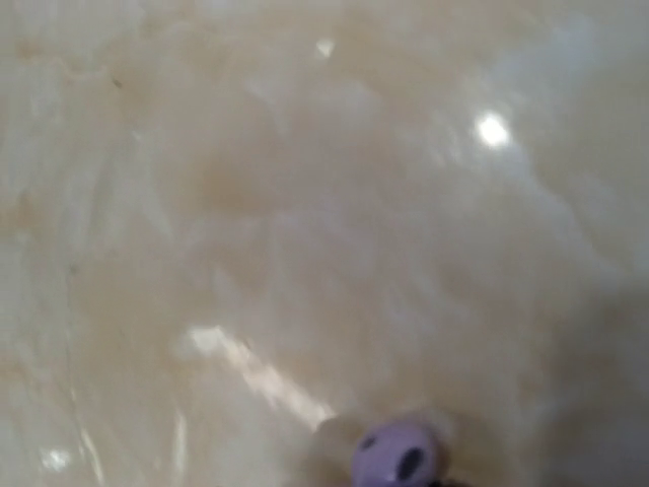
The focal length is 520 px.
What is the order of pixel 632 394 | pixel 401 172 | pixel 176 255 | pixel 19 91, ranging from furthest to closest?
pixel 19 91 → pixel 176 255 → pixel 401 172 → pixel 632 394

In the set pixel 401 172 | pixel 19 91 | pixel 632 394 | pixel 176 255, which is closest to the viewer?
pixel 632 394

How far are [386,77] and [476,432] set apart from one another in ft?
0.24

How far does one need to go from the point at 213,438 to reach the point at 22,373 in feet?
0.27

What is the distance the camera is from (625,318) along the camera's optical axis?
0.08m

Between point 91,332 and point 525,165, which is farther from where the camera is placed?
point 91,332

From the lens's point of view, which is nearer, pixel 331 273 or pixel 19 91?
pixel 331 273

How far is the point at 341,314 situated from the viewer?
0.348 feet

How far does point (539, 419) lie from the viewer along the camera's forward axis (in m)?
0.09

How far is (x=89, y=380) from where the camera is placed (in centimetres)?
14.1

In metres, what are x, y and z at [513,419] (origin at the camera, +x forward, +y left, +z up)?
(0.090, -0.036, -0.033)

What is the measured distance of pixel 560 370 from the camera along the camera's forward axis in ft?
0.28

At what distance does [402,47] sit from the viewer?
0.334 ft

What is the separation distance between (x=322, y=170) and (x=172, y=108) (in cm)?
4.7

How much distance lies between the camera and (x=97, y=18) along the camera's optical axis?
144mm

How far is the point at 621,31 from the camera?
83 millimetres

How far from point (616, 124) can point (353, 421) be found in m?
0.08

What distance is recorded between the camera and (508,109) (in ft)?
0.30

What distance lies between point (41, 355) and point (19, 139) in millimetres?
73

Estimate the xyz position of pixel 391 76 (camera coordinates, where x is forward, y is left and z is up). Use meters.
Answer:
(0.103, -0.015, 0.034)

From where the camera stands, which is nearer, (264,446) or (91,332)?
(264,446)

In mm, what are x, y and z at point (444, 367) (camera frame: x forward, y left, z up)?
(96, -24, -24)
